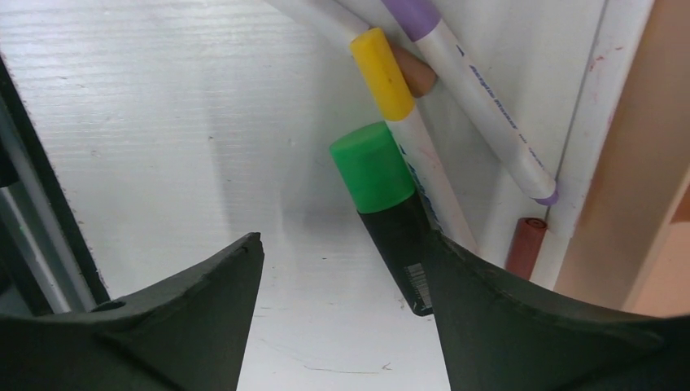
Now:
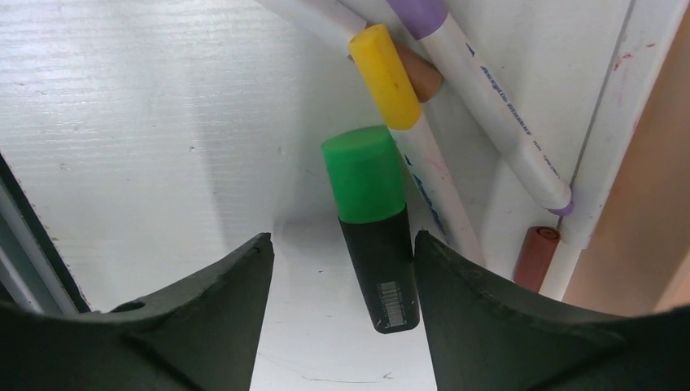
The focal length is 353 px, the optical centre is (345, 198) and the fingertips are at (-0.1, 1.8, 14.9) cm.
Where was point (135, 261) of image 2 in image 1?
[152, 245]
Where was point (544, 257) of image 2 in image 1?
[533, 245]
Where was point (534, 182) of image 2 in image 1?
[521, 173]
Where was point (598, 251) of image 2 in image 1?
[583, 240]
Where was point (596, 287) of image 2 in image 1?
[583, 275]
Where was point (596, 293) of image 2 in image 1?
[584, 281]
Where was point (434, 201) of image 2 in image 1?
[427, 188]
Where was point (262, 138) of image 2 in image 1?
[274, 129]
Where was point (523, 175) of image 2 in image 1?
[511, 167]
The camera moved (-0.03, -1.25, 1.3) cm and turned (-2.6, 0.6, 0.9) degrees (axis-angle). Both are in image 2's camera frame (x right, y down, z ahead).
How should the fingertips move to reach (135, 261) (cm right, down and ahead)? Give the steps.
Same point in image 1: (152, 245)
Lens distortion: small
Corrected for the turn = (152, 245) rotated by (2.6, -0.6, -0.9) degrees = (149, 232)
Shift in y = 232 - 261 = -29 px
Pixels from centre = 232 - 198 = 34 px
Depth = (focal length · move down - pixels from centre · move ahead) / shift = (353 · (-1.25) - 34 · 1.3) / (-29) = (-441.25 - 44.2) / (-29) = -485.45 / (-29) = 16.7 cm
Right of the camera ≈ -10.1 cm
Down from the camera ≈ 3.0 cm
Offset = (right, down, depth) - fingertips = (-10.1, 3.0, 16.7) - (-0.1, 1.8, 14.9) = (-10.0, 1.2, 1.8) cm
Between the fingers? no
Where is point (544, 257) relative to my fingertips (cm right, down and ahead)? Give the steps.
Same point in image 1: (533, 245)
Lens distortion: small
Corrected for the turn = (533, 245) rotated by (2.6, -0.6, -0.9) degrees = (528, 226)
Shift in y = 226 - 257 = -31 px
Pixels from centre = 226 - 198 = 28 px
Depth = (focal length · move down - pixels from centre · move ahead) / shift = (353 · (-1.25) - 28 · 1.3) / (-31) = (-441.25 - 36.4) / (-31) = -477.65 / (-31) = 15.4 cm
Right of the camera = (x - centre x) · depth / focal length = (544 - 345) · 15.4 / 353 = 8.7 cm
Down from the camera = (y - centre y) · depth / focal length = (257 - 198) · 15.4 / 353 = 2.6 cm
Offset = (right, down, depth) - fingertips = (8.7, 2.6, 15.4) - (-0.1, 1.8, 14.9) = (8.8, 0.8, 0.5) cm
Between the fingers? no
